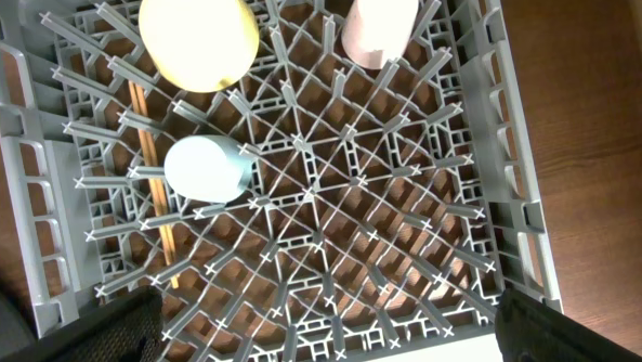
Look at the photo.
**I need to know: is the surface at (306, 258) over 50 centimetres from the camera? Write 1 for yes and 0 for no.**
0

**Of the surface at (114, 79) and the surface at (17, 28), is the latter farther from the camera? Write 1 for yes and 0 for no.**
0

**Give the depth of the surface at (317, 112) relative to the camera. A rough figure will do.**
42 centimetres

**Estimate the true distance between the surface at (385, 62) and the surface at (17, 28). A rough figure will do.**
38 centimetres

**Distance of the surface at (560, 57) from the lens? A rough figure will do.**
43 centimetres

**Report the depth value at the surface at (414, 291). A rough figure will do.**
43 centimetres

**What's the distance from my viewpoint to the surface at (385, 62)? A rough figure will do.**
38 centimetres

